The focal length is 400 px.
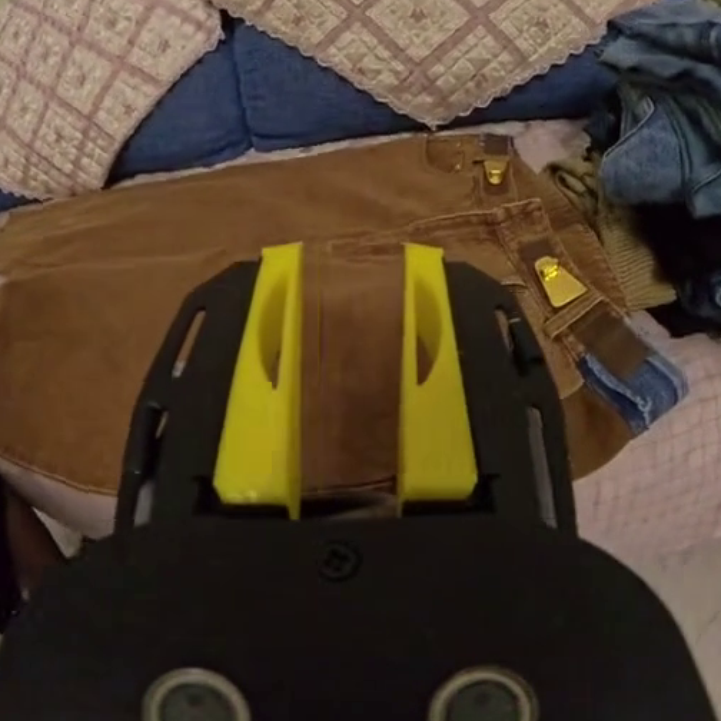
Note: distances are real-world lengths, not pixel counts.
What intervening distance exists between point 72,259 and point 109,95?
384mm

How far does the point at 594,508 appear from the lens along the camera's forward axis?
290 mm

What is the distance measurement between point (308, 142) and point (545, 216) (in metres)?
0.503

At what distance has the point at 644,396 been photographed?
9.50 inches

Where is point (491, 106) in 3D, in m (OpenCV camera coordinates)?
(0.235, -0.430, 0.583)

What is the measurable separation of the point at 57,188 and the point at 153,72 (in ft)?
1.271

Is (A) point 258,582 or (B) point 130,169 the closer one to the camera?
(A) point 258,582

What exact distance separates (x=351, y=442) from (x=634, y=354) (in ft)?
0.729

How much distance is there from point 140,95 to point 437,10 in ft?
1.972

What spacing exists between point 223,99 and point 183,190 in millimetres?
219

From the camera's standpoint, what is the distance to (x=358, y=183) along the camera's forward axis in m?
0.541

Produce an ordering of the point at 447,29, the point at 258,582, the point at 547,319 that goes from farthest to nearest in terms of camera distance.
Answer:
1. the point at 447,29
2. the point at 547,319
3. the point at 258,582

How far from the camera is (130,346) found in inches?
15.53

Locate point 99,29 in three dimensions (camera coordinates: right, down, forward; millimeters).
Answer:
(-572, -653, 541)

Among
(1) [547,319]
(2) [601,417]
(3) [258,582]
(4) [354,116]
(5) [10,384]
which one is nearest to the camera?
(3) [258,582]

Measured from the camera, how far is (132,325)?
409 mm

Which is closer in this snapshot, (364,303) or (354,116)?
(364,303)

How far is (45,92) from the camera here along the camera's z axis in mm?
607

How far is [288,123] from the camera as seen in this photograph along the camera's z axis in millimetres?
661

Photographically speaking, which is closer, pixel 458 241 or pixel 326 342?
pixel 326 342

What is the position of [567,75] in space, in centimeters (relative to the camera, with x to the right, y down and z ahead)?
(36.7, -46.6, 51.7)

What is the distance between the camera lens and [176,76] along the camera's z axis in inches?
23.73

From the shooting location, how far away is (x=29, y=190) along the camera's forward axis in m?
0.746
